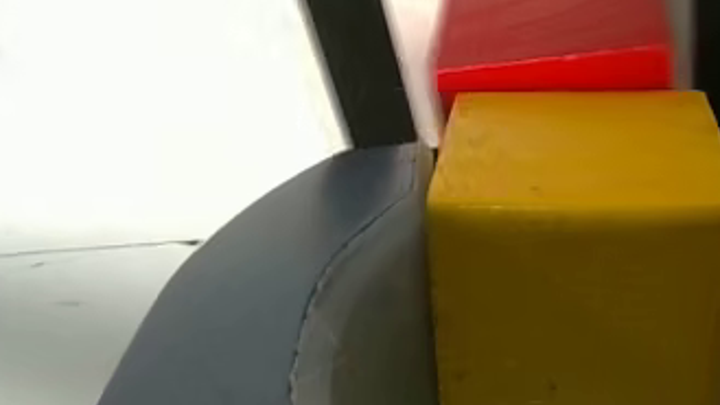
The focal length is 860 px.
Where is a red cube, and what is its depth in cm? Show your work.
Pixel: (554, 22)
Opposite edges: (435, 47), (669, 14)
Size in pixels = sqrt((669 - 435)^2 + (47 - 14)^2) = 236 px
True size ≈ 3.9 cm
Distance from the camera = focal length * true size / size in pixels = 860 * 3.9 / 236 = 14.2 cm
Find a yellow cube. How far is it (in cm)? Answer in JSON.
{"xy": [585, 259], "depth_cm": 10.6}
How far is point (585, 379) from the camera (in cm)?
11.4
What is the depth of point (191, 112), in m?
0.204
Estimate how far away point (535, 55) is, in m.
0.138
